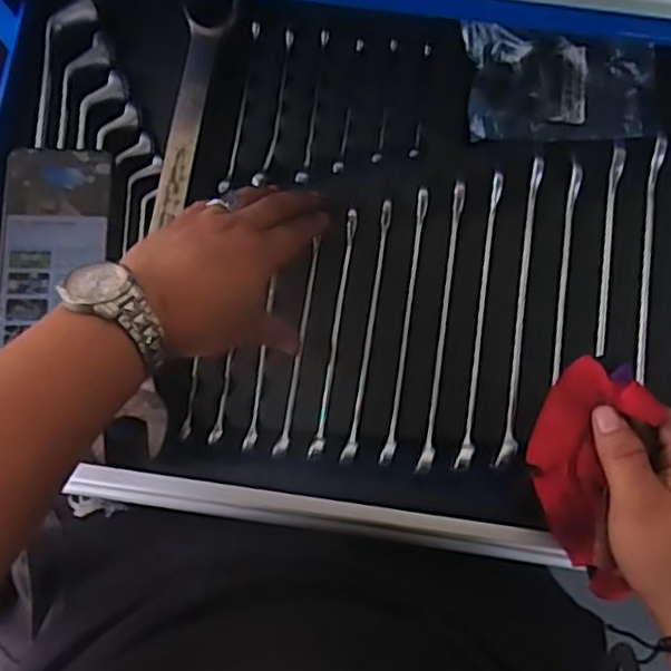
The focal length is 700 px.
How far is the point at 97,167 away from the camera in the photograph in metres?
0.512

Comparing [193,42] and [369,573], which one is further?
[193,42]

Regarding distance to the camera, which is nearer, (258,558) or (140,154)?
(258,558)

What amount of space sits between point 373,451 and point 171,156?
10.15 inches

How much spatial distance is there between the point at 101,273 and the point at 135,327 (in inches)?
1.52

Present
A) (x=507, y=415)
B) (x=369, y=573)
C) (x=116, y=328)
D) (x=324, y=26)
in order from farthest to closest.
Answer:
(x=324, y=26) > (x=507, y=415) > (x=369, y=573) > (x=116, y=328)

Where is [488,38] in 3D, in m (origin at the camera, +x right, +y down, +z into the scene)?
(0.116, -0.225, 0.532)

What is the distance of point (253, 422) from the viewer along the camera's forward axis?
1.612ft

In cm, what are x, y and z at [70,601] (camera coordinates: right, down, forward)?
(-16.4, 16.5, 43.6)

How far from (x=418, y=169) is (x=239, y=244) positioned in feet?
0.547

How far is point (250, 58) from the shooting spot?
0.538 m

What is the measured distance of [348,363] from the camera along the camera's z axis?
0.497 metres

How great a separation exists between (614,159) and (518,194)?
7.2 centimetres

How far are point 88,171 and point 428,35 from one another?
277 mm

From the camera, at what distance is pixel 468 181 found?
1.695 ft

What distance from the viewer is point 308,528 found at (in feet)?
1.558

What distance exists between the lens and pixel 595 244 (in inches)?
20.05

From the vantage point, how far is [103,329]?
372 millimetres

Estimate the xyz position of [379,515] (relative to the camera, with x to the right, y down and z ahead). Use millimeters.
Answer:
(30, 122, 475)

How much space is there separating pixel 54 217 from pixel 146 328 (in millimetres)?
173

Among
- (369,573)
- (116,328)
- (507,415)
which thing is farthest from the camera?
(507,415)

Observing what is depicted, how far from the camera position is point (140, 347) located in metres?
0.385

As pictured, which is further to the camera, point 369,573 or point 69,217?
point 69,217
